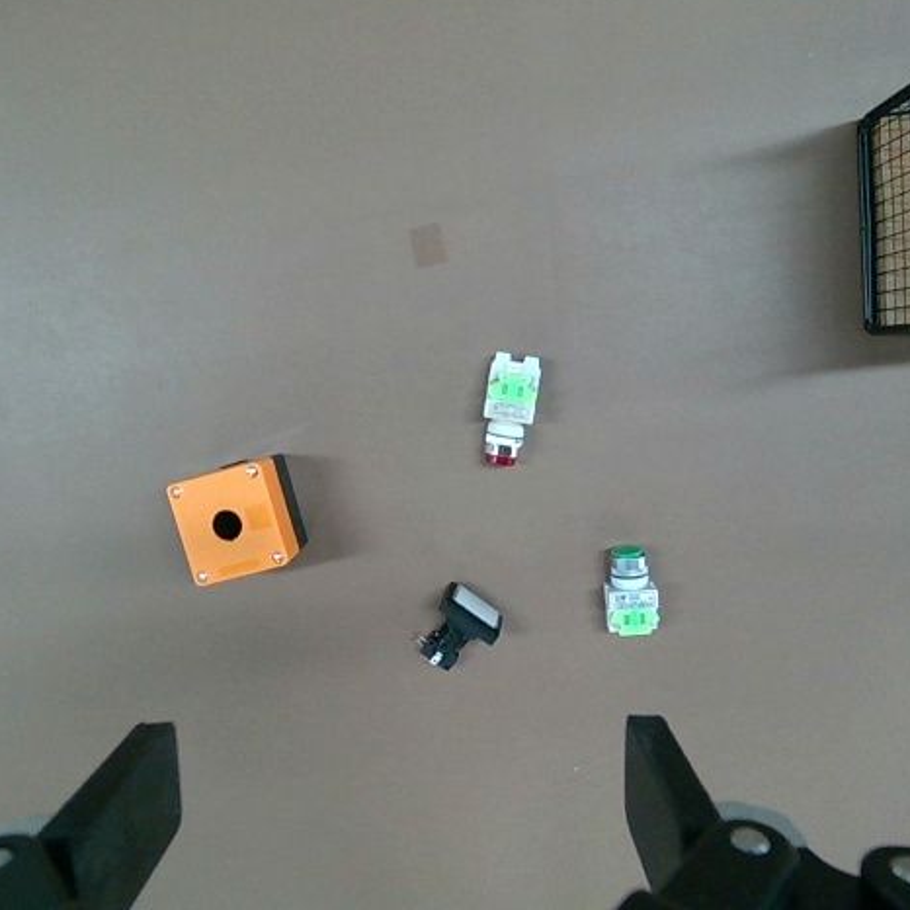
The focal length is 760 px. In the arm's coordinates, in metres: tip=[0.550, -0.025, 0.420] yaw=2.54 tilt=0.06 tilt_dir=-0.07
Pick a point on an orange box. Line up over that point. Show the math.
Orange box: pixel (239, 518)
Spot straight below the gripper: (472, 464)
Gap right in the image ~ -0.165 m
Gap up in the image ~ -0.028 m
Image right, in the arm's axes = (cos(yaw), sin(yaw)) = (cos(2.54), sin(2.54)) = (-0.824, 0.566)
Image up, in the arm's axes = (-sin(yaw), cos(yaw)) = (-0.566, -0.824)
Move = gap right * image right + gap up * image up = -0.165 * (-0.824, 0.566) + (-0.028) * (-0.566, -0.824) = (0.152, -0.070) m
Goal = tip + move = (0.550, -0.025) + (0.152, -0.070) = (0.702, -0.095) m
Length of the move = sqrt(0.152**2 + (-0.070)**2) = 0.167 m
Lined up before the move (within 0.02 m)? 0.167 >= 0.02, so no
